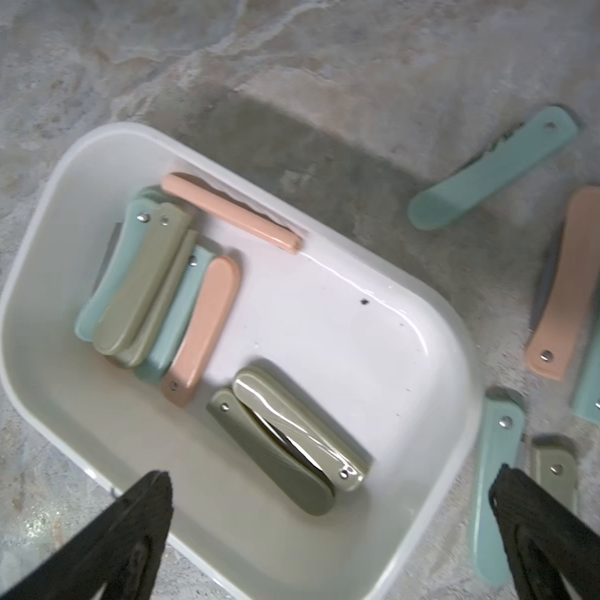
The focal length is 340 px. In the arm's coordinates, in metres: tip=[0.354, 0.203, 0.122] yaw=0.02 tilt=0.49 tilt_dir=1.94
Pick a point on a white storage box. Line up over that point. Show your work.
White storage box: at (379, 357)
Where the gripper would land: (361, 383)
Gap right in the image ≈ 0.011 m
Gap up in the image ≈ 0.016 m
Image right, in the arm's axes = (cos(yaw), sin(yaw)) = (cos(0.02), sin(0.02)) = (1.000, 0.020)
Image up, in the arm's axes = (-sin(yaw), cos(yaw)) = (-0.020, 1.000)
Move = gap right × image right + gap up × image up = 0.011 × (1.000, 0.020) + 0.016 × (-0.020, 1.000) = (0.011, 0.016) m
Goal = tip + move = (0.354, 0.203) + (0.011, 0.016) = (0.365, 0.219) m
Length of the move = √(0.011² + 0.016²) = 0.019 m
Lined up already (within 0.02 m)? 0.019 < 0.02, so yes
